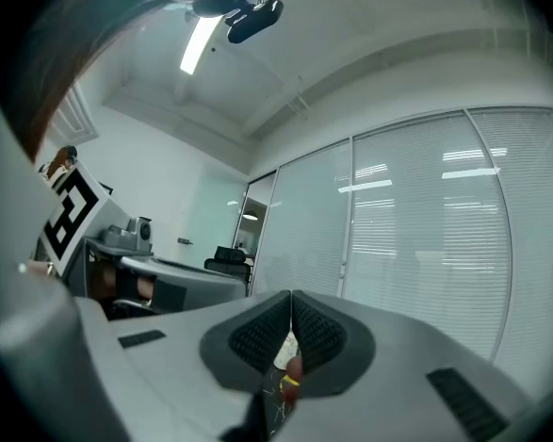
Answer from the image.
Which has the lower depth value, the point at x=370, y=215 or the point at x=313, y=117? the point at x=370, y=215
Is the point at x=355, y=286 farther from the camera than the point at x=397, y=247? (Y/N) Y
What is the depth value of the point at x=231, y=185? 256.5 cm
